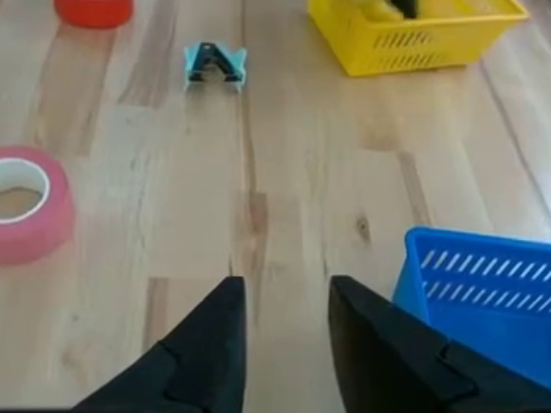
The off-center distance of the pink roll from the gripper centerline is 13 cm to the left.
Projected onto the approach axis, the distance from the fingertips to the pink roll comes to 13 cm.
